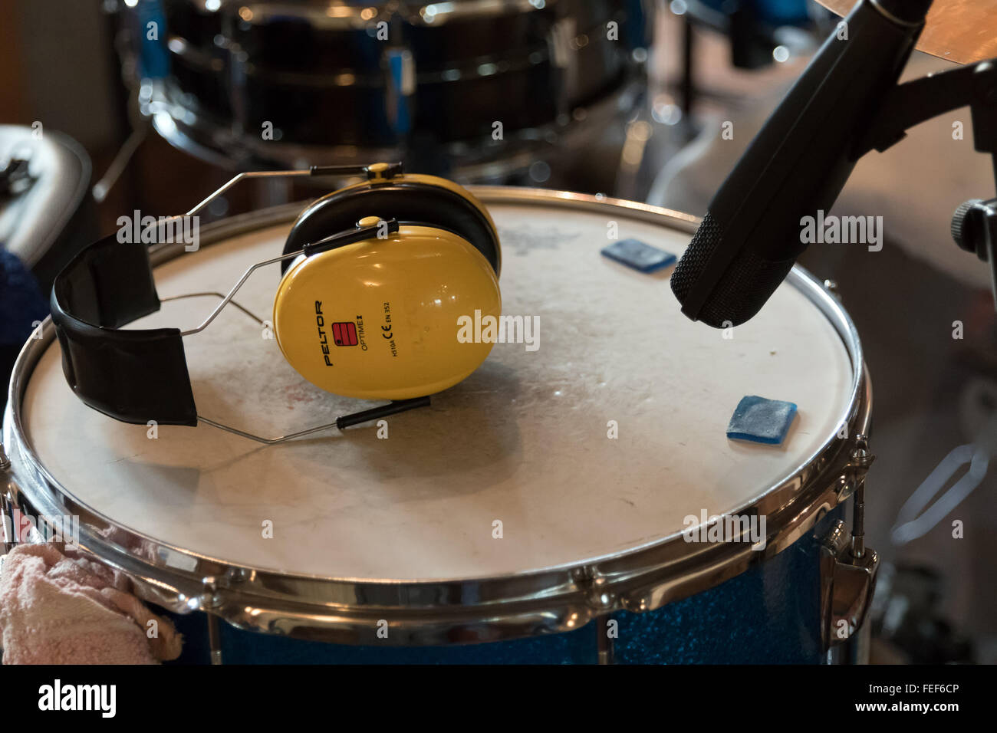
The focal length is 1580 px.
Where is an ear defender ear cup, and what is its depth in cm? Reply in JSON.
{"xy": [389, 294], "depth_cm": 64.0}
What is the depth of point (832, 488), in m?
0.648
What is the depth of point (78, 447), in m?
0.669
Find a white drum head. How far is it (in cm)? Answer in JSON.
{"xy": [465, 427], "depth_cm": 67.4}
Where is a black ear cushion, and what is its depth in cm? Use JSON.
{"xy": [396, 208], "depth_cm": 68.8}
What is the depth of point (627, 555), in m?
0.600
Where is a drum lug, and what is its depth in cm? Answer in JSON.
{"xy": [844, 586], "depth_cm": 67.1}
